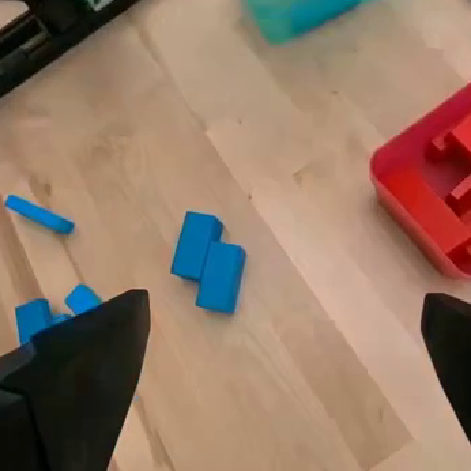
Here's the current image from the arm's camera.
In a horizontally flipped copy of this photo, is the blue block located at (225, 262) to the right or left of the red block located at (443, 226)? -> Right.
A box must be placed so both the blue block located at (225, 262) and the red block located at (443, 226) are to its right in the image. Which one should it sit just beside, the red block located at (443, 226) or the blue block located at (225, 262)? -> The blue block.
